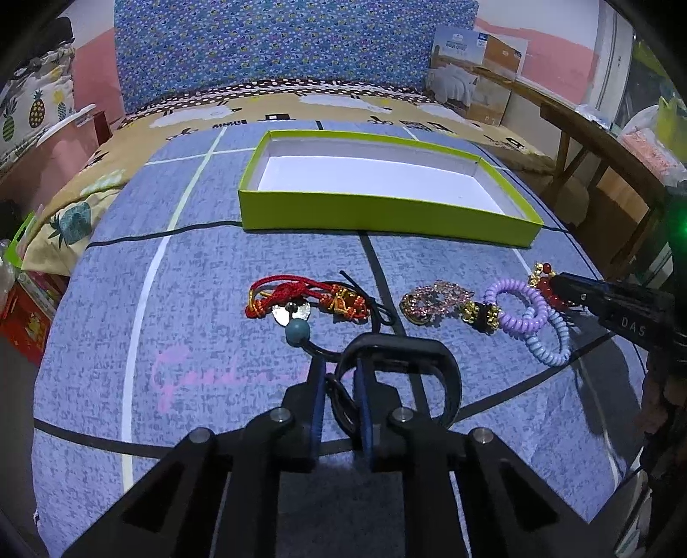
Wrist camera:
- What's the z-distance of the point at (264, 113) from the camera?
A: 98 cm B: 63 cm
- B
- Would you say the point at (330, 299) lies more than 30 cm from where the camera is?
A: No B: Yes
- A
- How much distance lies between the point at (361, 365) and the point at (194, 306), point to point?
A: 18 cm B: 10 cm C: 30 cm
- B
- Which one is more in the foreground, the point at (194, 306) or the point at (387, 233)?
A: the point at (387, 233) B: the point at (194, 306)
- B
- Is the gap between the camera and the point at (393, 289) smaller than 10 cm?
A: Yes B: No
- B
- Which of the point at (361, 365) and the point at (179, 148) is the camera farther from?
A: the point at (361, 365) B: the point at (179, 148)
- B
